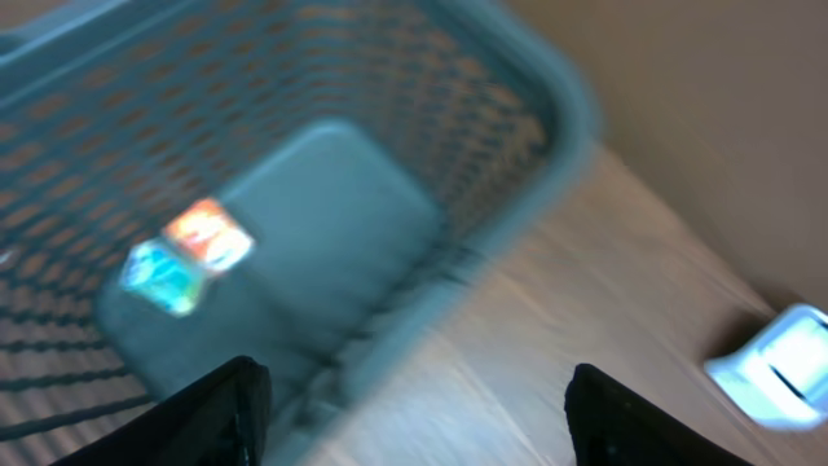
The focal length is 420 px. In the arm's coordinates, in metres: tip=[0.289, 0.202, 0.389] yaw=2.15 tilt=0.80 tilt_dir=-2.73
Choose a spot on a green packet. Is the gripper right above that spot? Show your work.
Green packet: pixel (159, 277)
Where the gripper would land: (371, 379)
Error right in the image ≈ -0.199 m
Error up in the image ≈ 0.093 m
Image right, in the arm's axes = (cos(yaw), sin(yaw)) = (cos(2.15), sin(2.15)) = (-0.547, 0.837)
Image up, in the arm's axes = (-sin(yaw), cos(yaw)) = (-0.837, -0.547)
Move = error right × image right + error up × image up = -0.199 × (-0.547, 0.837) + 0.093 × (-0.837, -0.547) = (0.031, -0.217) m
Goal = tip + move = (0.289, 0.202) + (0.031, -0.217) = (0.320, -0.015) m
Distance to move = √(0.031² + (-0.217)²) = 0.219 m
Lined up (within 0.02 m)? 0.219 ≥ 0.02, so no
